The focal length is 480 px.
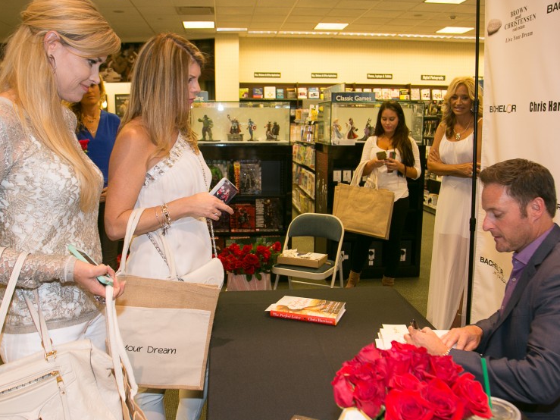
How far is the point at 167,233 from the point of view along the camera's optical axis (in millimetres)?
1708

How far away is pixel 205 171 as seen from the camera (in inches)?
74.9

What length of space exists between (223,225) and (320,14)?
238 inches

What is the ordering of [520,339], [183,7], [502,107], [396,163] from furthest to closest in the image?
[183,7]
[396,163]
[502,107]
[520,339]

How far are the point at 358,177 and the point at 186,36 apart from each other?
25.9 ft

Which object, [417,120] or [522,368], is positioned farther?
[417,120]

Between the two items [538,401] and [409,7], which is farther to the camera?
[409,7]

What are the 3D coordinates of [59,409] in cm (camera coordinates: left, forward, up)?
(49, 104, -44)

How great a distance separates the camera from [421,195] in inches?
200

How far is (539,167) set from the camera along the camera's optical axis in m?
1.48

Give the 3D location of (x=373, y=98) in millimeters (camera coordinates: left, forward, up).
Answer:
(-970, 4974, 1154)

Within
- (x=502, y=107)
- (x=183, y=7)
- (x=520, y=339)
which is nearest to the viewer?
(x=520, y=339)

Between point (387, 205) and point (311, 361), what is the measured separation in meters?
2.88

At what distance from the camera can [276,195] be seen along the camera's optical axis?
4.79 meters

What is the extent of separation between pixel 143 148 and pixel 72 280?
2.06 ft

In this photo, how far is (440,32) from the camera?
10819 millimetres

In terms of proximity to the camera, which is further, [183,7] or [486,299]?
[183,7]

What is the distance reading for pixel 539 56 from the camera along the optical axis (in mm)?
2250

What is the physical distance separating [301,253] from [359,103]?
6.36 feet

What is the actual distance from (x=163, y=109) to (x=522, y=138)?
175 centimetres

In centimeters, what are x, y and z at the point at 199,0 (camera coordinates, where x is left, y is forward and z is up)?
(135, 807, 352)

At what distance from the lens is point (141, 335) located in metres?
1.44

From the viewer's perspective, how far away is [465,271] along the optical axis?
3334 millimetres
